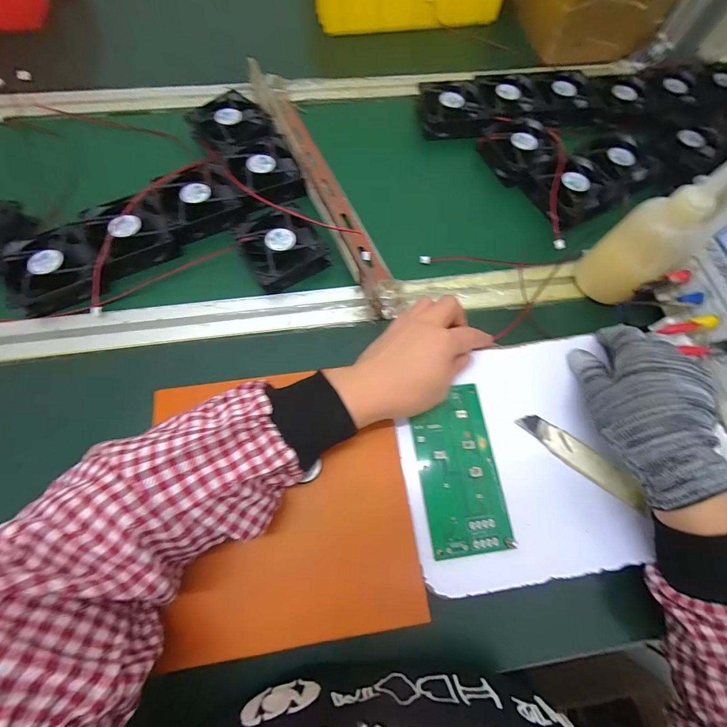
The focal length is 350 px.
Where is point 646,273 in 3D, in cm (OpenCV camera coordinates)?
(26.6, -8.4, 32.8)

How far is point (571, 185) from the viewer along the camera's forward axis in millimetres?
409

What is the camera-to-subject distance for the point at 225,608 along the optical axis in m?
0.24

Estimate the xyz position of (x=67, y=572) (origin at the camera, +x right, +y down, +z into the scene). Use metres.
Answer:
(-0.157, 0.110, 0.185)

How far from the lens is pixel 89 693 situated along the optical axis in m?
0.16

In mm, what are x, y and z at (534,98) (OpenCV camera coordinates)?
(230, -357, 470)

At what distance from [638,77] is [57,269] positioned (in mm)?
774

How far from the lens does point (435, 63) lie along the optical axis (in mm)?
642

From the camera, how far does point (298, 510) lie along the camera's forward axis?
0.27 metres

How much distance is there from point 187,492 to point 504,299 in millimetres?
336

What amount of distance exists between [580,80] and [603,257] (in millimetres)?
323

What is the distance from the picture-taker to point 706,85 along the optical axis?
485 millimetres

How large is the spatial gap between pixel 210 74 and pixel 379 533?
3.325 ft

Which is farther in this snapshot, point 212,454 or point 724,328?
point 724,328

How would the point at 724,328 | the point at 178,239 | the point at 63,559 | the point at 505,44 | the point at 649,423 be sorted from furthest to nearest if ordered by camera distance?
1. the point at 505,44
2. the point at 178,239
3. the point at 724,328
4. the point at 649,423
5. the point at 63,559

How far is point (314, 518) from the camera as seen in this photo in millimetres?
275

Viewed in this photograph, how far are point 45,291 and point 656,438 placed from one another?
530 millimetres

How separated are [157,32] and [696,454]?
1.07m

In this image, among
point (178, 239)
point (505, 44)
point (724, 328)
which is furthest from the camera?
point (505, 44)

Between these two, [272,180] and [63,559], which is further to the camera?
[272,180]

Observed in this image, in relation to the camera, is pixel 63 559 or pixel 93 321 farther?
pixel 93 321

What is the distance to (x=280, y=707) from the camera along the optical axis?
0.20m

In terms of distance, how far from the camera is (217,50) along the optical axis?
30.97 inches
